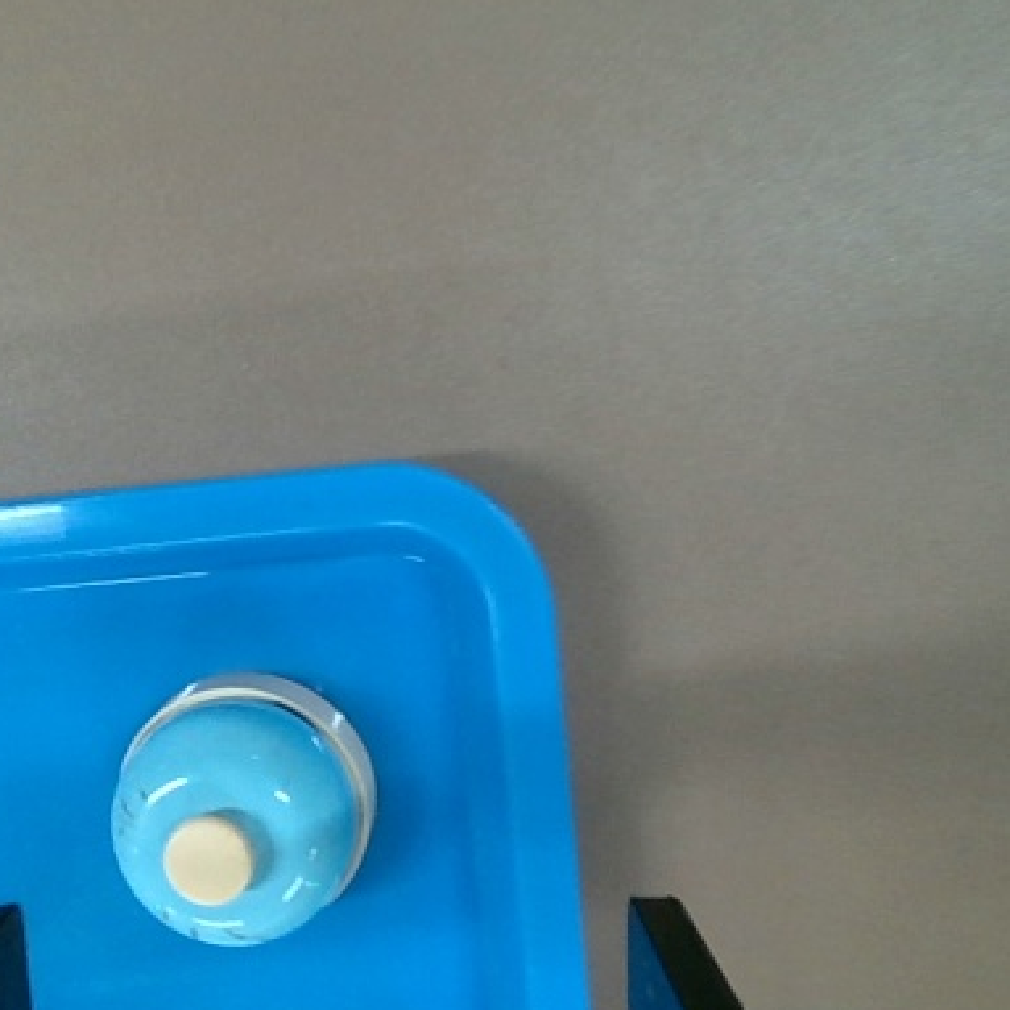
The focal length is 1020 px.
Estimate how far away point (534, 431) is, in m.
0.248
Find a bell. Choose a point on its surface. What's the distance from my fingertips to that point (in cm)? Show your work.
Where the fingertips would meet: at (326, 919), depth: about 16.4 cm
Bell: at (236, 808), depth: about 22.7 cm
Ahead = object depth - fingertip depth = 22.7 - 16.4 = 6.3 cm
Right of the fingertips: about -2.4 cm
Down from the fingertips: about -0.2 cm
Distance = sqrt(ahead^2 + right^2 + down^2) = sqrt(6.3^2 + (-2.4)^2 + (-0.2)^2) = 6.7 cm
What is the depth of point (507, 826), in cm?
23.2
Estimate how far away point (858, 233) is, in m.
0.234
